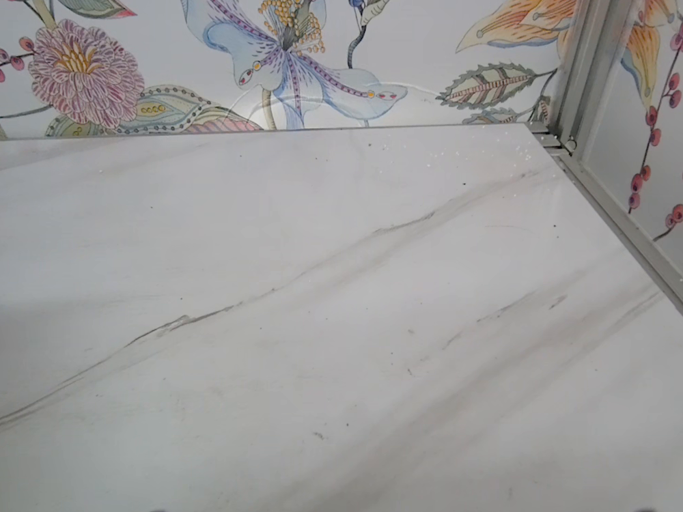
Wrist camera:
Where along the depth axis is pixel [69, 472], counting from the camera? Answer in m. 0.201 metres
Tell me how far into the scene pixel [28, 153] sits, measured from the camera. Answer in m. 0.403 metres
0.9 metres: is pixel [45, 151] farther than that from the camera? No
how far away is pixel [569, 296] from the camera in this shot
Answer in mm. 264 millimetres
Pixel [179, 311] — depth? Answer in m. 0.268 metres
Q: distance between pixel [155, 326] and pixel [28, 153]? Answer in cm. 23.4 centimetres
